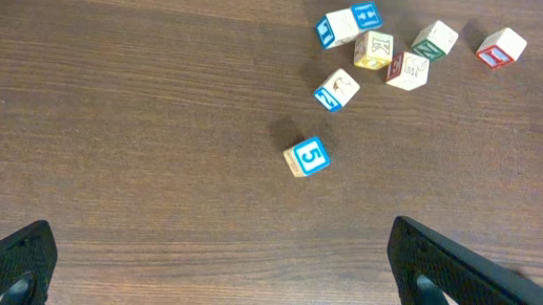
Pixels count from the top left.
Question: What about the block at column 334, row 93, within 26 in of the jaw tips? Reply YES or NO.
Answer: YES

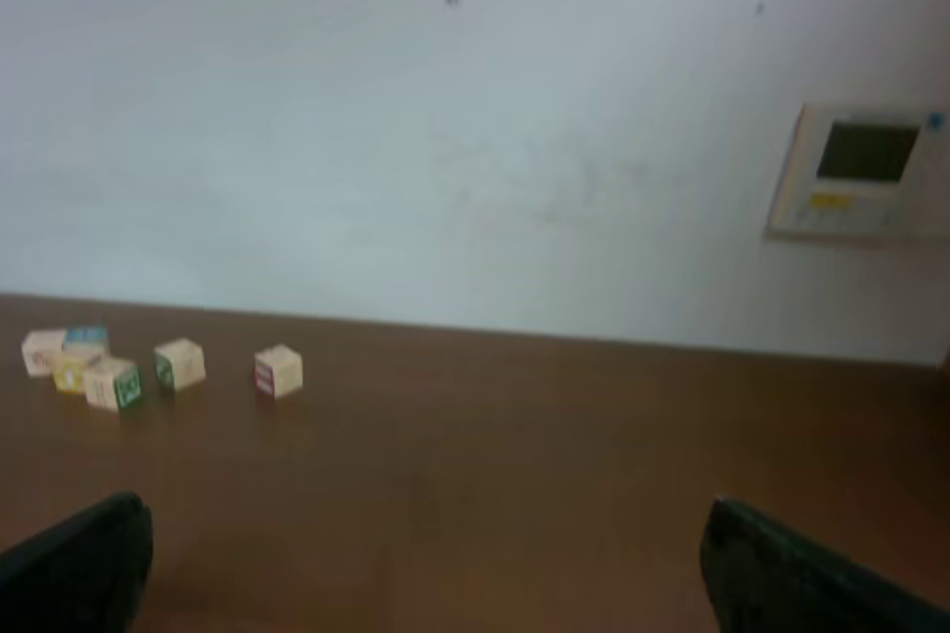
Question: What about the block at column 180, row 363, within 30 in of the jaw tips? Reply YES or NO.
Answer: YES

